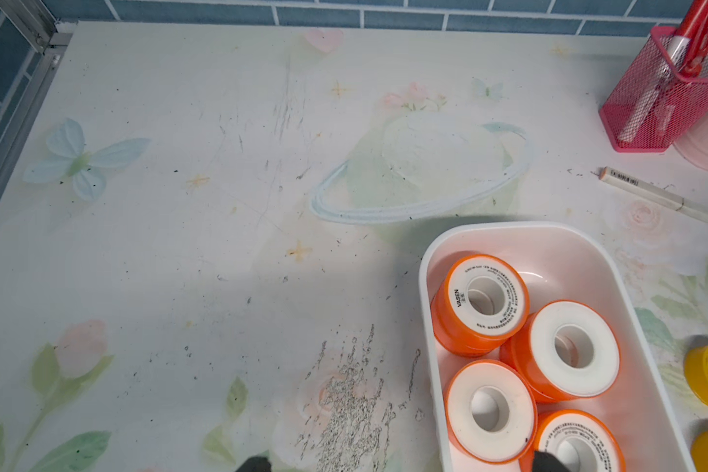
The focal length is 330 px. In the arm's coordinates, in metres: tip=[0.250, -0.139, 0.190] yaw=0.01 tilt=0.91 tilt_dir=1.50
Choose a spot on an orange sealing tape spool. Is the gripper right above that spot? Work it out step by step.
Orange sealing tape spool: pixel (480, 304)
Spot straight below the gripper: (373, 442)
Offset right in the image ≈ 0.087 m
Offset up in the image ≈ 0.099 m
Image right, in the arm's axes = (cos(yaw), sin(yaw)) = (cos(0.01), sin(0.01)) = (1.000, 0.010)
Image up, in the arm's axes = (-sin(yaw), cos(yaw)) = (-0.010, 1.000)
Move = offset right * image right + offset up * image up = 0.087 * (1.000, 0.010) + 0.099 * (-0.010, 1.000) = (0.086, 0.100) m
Target = tip + move = (0.250, -0.139) + (0.086, 0.100) = (0.336, -0.039) m
Distance to move = sqrt(0.086^2 + 0.100^2) = 0.132 m
Lined up (within 0.02 m)? 0.132 >= 0.02, so no
